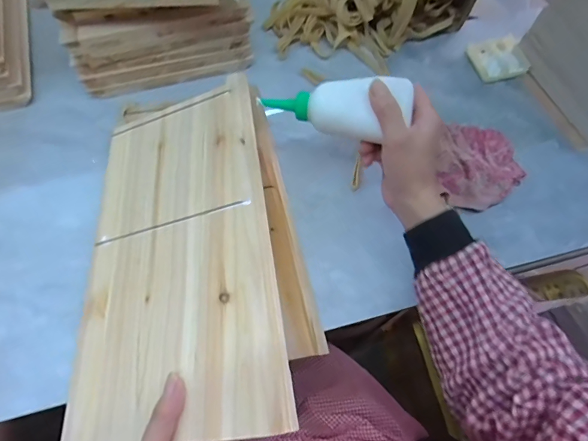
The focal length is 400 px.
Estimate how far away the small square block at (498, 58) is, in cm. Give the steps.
Opposite edges: (472, 65), (522, 52)
Actual span ≈ 7.7 cm
Span in the image = sqrt((522 - 472)^2 + (65 - 52)^2) = 52 px
Distance = focal length * actual span / span in the image = 400 * 7.7 / 52 = 59.2 cm
